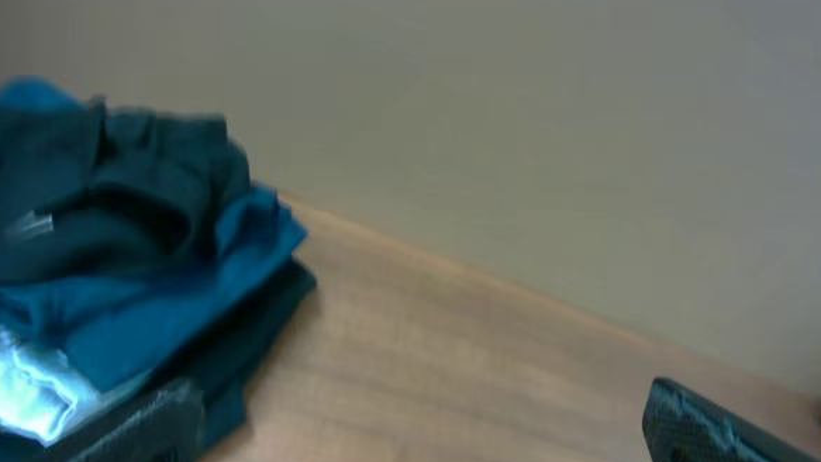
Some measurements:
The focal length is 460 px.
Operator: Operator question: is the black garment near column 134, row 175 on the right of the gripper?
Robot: No.
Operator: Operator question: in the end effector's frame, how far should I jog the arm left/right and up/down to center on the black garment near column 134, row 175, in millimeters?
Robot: left by 193, then down by 22
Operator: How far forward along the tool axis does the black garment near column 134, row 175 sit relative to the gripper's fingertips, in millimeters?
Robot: 215
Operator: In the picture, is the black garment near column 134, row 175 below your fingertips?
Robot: No.
